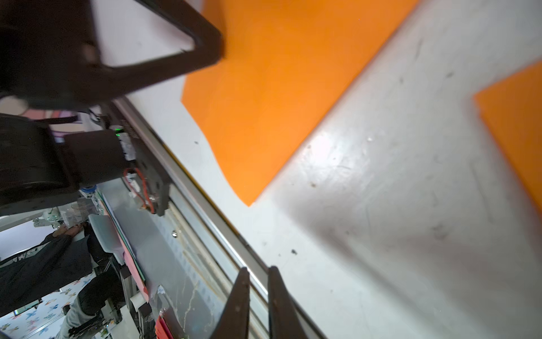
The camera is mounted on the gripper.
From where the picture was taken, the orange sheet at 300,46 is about 4 inches away.
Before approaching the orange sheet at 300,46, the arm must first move 1 inch to the right and 4 inches up.
